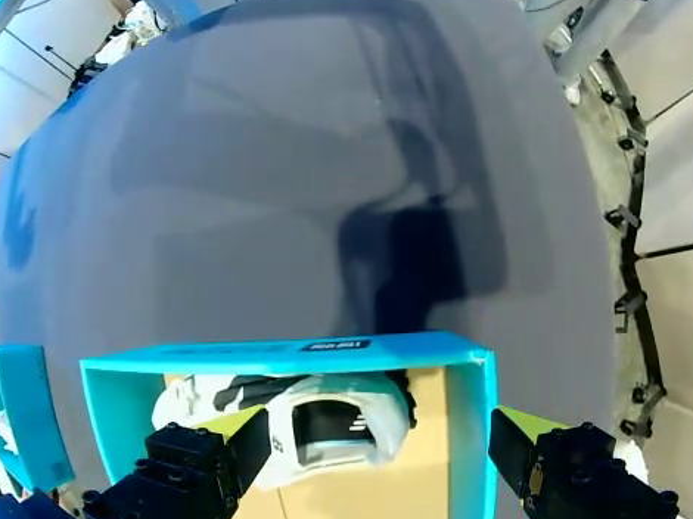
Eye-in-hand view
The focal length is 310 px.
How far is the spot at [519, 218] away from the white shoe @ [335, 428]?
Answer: 0.297 m.
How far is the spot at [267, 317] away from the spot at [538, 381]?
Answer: 0.322 m.
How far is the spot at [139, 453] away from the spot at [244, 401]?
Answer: 0.188 m.
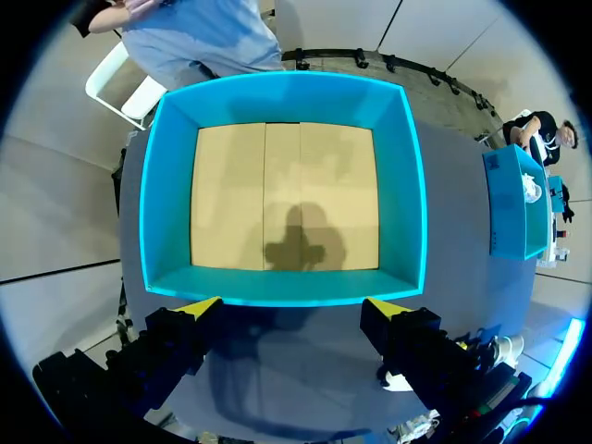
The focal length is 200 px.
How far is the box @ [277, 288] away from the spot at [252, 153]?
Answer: 0.241 m.
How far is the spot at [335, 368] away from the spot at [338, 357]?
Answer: 0.035 m.
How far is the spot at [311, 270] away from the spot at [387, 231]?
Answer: 0.150 m.
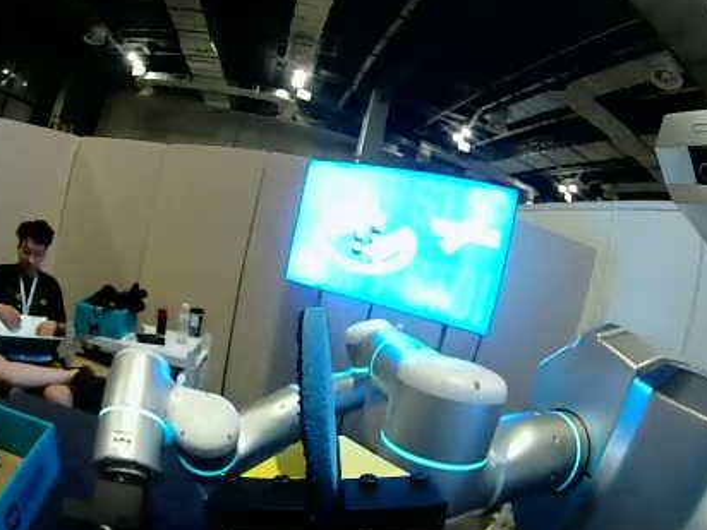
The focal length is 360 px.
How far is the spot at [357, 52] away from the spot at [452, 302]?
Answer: 4.794 m.
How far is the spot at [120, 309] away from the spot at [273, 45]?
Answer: 4.890 m.
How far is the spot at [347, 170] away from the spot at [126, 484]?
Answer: 1.625 m.
